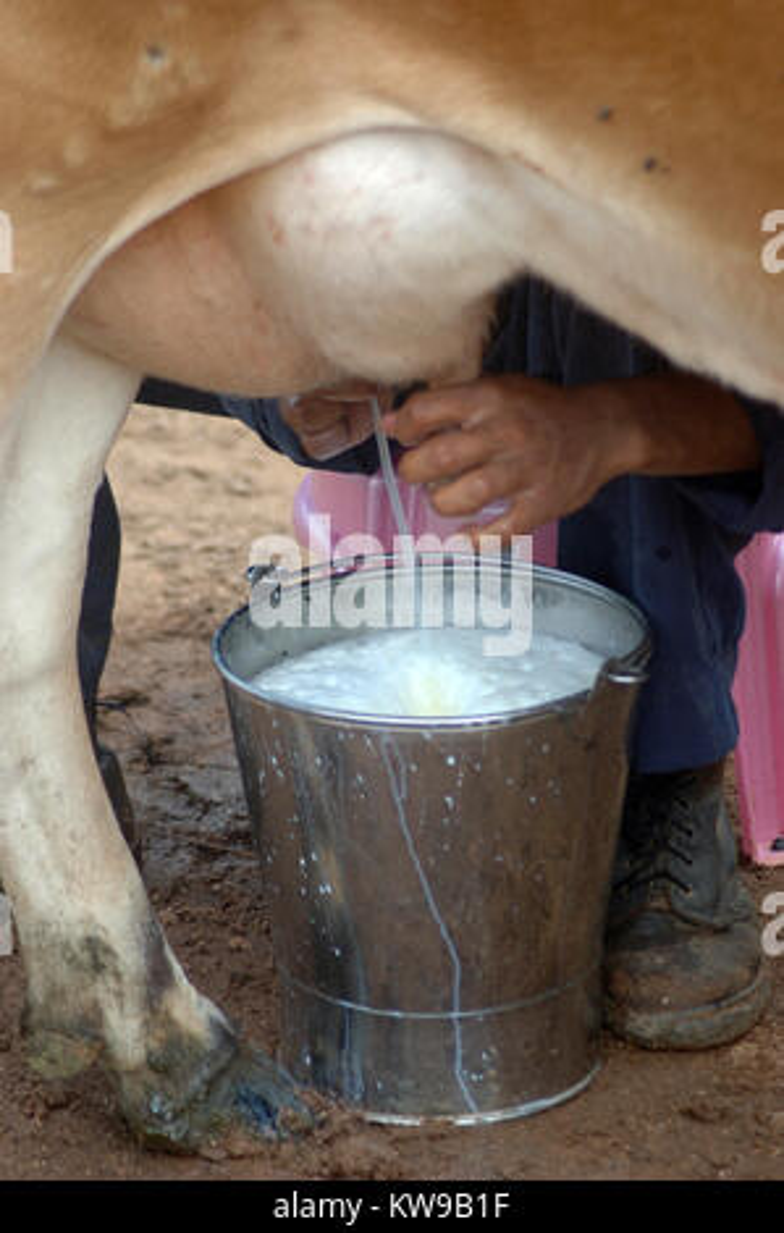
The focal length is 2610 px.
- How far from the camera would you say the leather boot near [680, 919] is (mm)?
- ~1931 millimetres
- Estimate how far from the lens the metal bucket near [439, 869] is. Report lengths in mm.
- ~1724 millimetres
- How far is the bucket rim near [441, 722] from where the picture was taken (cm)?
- ~166.5 centimetres
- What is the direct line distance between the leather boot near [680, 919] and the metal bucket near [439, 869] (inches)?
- ~11.1 inches
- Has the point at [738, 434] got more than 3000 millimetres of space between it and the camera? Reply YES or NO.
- NO
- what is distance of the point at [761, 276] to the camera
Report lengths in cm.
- ~155.2 centimetres
